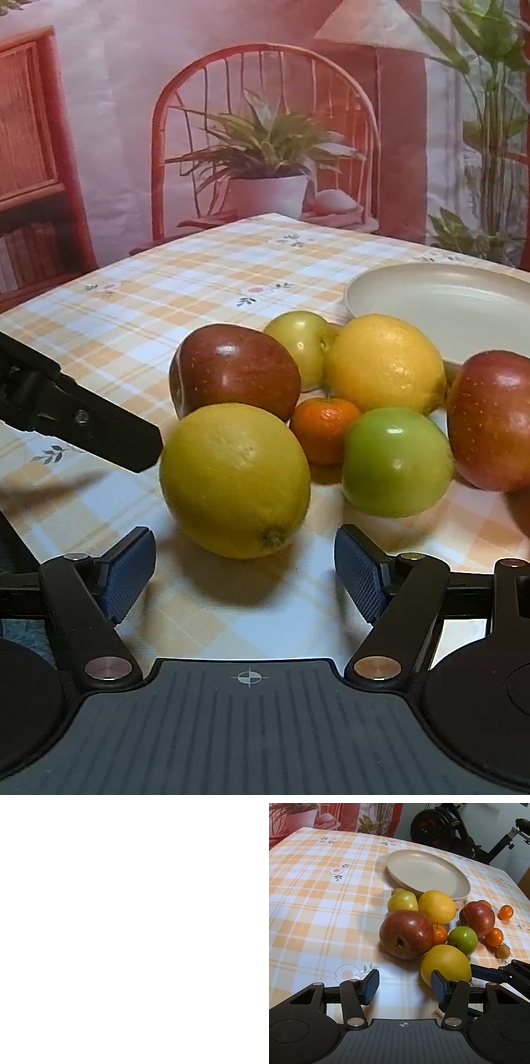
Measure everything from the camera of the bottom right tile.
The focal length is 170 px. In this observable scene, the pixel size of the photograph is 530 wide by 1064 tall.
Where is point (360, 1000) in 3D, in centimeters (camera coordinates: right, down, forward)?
(-2.5, 4.2, 9.7)

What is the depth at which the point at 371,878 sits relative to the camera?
0.32 m

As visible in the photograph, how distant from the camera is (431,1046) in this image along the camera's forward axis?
47mm

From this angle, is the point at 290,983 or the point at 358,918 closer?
the point at 290,983

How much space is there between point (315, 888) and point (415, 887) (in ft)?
0.63

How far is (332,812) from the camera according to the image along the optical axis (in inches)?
21.26

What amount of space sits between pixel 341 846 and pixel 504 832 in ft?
4.66

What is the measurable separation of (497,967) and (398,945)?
18.7 centimetres

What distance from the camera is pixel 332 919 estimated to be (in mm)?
232

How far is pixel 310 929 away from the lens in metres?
0.21

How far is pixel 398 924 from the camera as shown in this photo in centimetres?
18.1

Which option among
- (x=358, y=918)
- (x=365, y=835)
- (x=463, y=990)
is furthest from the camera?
(x=365, y=835)

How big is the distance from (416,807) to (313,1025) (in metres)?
1.80

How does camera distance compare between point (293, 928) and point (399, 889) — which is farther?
point (399, 889)

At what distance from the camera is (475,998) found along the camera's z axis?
94 mm

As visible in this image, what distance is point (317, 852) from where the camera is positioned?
1.122 ft

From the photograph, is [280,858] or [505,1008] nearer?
[505,1008]

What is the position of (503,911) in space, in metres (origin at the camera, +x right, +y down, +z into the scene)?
(0.240, -0.051, 0.330)

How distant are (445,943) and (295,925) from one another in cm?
22.3

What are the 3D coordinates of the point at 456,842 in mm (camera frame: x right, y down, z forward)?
(480, -764, 1186)

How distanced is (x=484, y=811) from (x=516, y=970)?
1.58 meters

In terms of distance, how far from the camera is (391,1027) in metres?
0.06

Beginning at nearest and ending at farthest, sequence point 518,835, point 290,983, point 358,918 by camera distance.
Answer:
point 290,983 < point 358,918 < point 518,835
